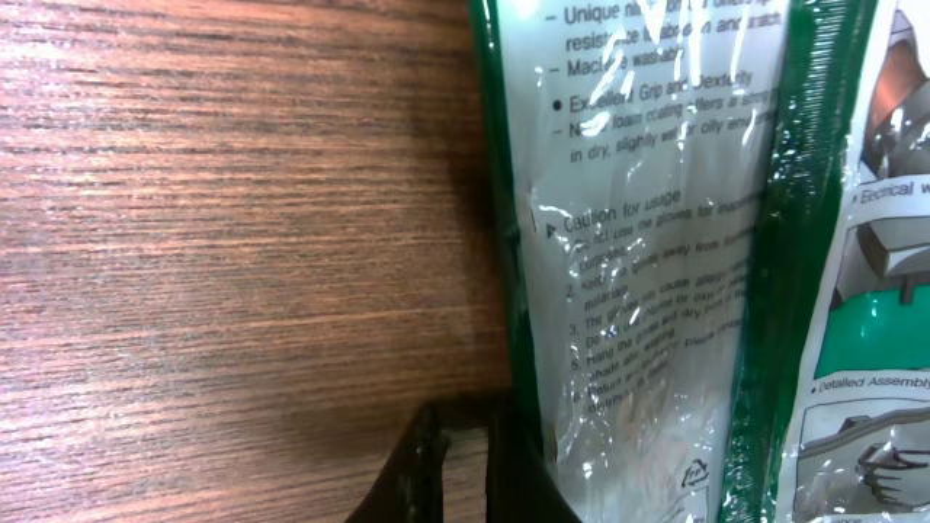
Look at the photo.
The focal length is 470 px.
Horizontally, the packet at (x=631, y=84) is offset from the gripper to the right.
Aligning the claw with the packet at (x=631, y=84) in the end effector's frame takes 2.7 centimeters to the right and 6.5 centimeters up.
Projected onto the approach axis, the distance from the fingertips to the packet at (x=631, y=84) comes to 0.7 centimeters.
